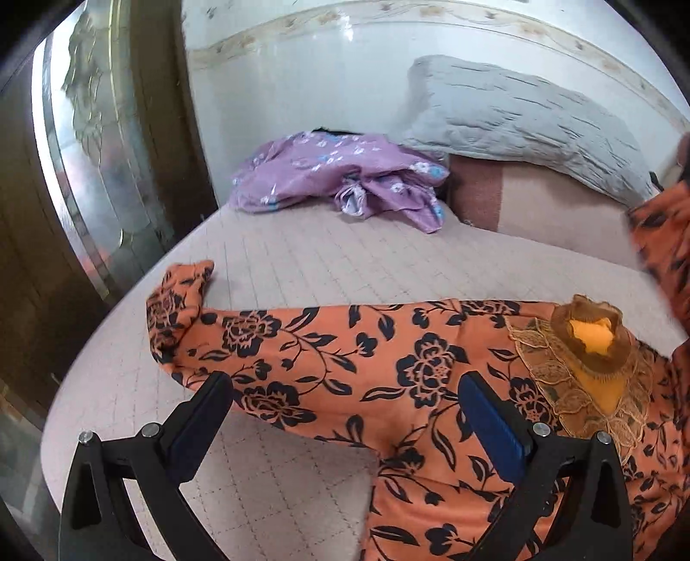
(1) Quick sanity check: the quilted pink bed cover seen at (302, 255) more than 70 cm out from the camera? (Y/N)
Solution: N
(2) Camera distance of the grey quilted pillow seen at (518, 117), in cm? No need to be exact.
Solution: 30
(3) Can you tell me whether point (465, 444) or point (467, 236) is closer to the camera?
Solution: point (465, 444)
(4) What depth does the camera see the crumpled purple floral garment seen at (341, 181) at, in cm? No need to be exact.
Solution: 42
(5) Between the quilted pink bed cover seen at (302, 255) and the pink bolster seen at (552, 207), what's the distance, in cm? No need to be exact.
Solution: 49
